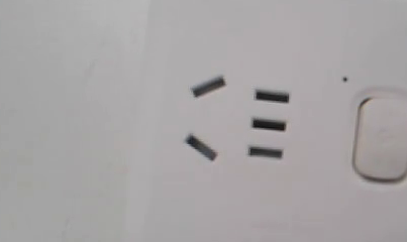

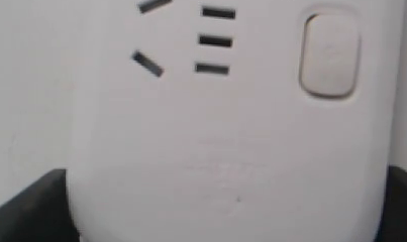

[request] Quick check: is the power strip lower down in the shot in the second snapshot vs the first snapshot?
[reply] no
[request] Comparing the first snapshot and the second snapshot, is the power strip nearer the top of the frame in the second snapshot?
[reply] yes
